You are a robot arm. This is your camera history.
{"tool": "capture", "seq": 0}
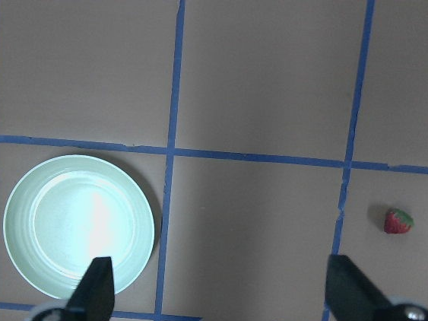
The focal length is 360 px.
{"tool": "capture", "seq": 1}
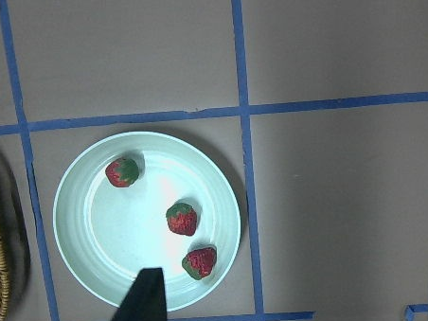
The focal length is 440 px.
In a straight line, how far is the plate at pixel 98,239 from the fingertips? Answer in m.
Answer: about 0.380 metres
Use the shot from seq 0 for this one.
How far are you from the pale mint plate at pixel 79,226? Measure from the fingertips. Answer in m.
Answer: about 0.364 metres
